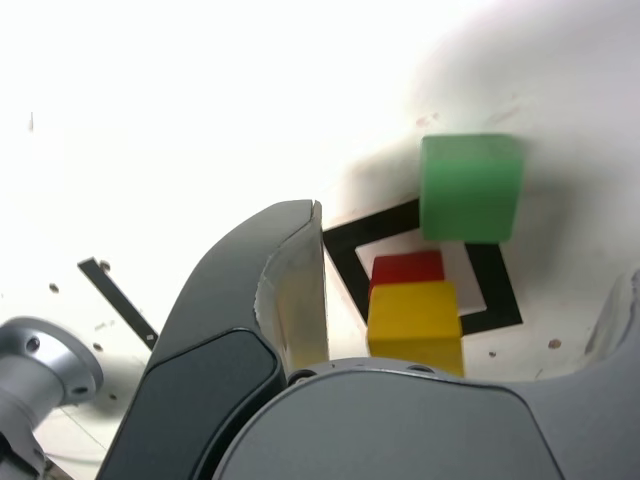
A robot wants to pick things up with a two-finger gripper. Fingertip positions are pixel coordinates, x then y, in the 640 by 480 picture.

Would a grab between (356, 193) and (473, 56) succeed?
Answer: No

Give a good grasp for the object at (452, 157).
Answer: [[398, 174], [525, 179]]

